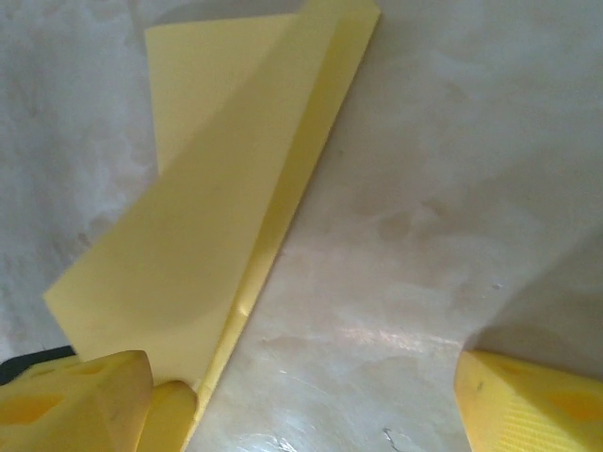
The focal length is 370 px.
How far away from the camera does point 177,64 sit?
0.399 feet

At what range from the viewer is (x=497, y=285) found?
3.29 inches

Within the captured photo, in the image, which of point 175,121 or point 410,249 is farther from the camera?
point 175,121

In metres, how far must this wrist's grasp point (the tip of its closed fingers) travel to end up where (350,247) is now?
0.04

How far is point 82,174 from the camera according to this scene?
177 mm

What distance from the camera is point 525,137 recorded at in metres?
0.07

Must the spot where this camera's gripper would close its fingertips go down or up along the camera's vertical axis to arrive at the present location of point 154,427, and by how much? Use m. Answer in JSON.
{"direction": "down", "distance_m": 0.029}

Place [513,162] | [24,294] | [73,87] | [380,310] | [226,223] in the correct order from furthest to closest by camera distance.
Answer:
[24,294] → [73,87] → [226,223] → [380,310] → [513,162]

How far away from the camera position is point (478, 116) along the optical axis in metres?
0.08

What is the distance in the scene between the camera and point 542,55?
6.8 centimetres

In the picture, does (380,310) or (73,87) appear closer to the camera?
(380,310)

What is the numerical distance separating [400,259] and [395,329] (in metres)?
0.02

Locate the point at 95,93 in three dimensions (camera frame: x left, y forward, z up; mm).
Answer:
(86, 153, 57)

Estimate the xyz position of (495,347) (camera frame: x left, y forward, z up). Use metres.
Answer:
(-0.046, 0.087, -0.028)

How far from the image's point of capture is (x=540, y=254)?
7.7 centimetres

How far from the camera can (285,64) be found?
99mm

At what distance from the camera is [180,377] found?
0.14 m

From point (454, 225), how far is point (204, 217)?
0.263 feet

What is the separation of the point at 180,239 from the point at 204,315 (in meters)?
0.03

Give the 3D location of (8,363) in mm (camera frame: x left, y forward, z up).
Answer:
(112, 140, -51)

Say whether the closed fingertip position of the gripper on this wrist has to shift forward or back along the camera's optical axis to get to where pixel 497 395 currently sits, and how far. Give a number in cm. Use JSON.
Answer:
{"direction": "back", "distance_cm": 1.8}

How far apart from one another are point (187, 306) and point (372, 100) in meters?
0.10

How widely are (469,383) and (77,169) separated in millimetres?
186

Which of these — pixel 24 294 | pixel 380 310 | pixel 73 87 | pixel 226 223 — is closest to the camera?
pixel 380 310

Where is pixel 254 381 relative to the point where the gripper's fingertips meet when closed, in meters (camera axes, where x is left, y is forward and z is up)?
(0.019, 0.050, -0.023)

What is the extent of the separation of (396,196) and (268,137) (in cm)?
4.1

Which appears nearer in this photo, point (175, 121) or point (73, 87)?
point (175, 121)
